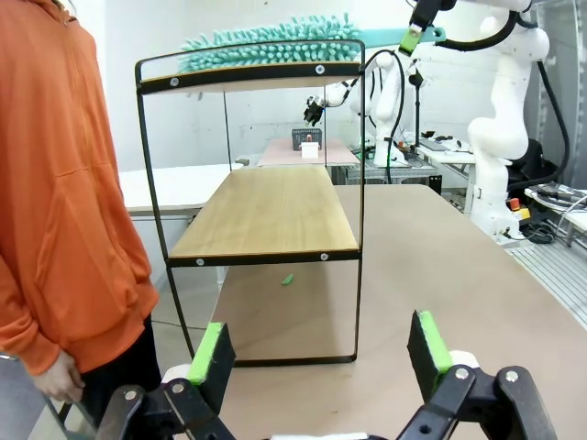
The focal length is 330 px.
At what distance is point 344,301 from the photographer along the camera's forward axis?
0.520m

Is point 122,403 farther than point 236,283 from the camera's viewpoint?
No

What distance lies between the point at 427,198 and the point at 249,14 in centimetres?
287.3

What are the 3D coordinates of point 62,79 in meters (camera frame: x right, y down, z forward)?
(-0.357, -0.237, 0.366)

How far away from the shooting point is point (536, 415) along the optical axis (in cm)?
6.9

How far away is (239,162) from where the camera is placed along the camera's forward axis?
8.233 feet

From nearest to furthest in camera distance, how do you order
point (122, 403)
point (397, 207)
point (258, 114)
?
point (122, 403) → point (397, 207) → point (258, 114)

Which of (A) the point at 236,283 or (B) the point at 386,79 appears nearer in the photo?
(A) the point at 236,283

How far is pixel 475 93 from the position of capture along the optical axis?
3040mm

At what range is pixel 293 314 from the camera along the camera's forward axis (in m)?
0.493

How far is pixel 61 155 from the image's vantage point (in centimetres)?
37.5

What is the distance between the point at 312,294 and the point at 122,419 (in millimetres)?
470

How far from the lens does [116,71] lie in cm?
159.6

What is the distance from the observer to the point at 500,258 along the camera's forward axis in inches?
23.92

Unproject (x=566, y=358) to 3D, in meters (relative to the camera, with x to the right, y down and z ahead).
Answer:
(0.372, 0.171, 0.333)

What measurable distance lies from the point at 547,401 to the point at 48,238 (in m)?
0.678

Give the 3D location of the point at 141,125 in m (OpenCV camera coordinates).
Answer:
(-0.150, -0.106, 0.277)

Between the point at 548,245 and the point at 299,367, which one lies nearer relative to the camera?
the point at 299,367

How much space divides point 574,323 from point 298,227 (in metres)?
0.474

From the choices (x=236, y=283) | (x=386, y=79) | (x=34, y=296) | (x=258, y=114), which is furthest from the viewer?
(x=258, y=114)

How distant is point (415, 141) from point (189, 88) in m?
2.368

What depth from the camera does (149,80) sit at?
0.258 meters

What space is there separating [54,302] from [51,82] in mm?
319
